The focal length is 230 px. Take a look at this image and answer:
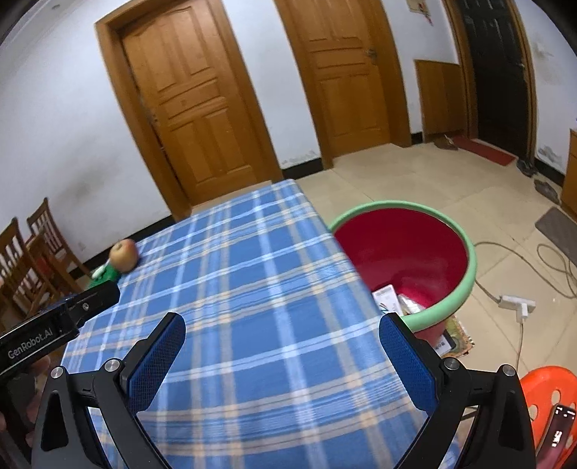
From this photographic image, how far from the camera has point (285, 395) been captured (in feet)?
0.546

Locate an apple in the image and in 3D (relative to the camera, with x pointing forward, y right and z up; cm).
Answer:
[124, 253], at (39.0, -33.4, -3.5)

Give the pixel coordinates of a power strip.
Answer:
[516, 303]

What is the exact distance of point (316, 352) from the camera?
0.639ft

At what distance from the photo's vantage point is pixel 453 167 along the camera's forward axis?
1.494 m

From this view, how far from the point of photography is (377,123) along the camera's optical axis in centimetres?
202.5

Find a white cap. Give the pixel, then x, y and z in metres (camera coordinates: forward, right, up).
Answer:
(98, 273), at (0.375, -0.410, -0.077)

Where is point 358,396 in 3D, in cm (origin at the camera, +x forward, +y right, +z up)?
(15.0, 5.7, -13.0)

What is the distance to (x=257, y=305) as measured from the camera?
26.0cm

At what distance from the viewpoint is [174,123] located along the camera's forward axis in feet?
5.451

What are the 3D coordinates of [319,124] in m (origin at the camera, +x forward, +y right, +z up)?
(1.724, 0.250, 0.890)

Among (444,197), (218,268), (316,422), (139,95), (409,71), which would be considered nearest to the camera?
(316,422)

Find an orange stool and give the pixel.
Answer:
(554, 397)

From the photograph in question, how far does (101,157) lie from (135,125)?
1.320 feet

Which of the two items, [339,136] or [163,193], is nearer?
[163,193]

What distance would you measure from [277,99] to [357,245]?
153.4 cm

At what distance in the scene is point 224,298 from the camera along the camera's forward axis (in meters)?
0.283

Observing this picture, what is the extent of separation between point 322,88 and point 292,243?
1.931m

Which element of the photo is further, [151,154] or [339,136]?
[339,136]

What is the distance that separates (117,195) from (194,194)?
73.8cm

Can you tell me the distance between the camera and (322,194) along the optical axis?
1.620 m

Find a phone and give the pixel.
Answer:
[560,435]

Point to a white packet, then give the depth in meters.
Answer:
(385,296), 0.470 meters
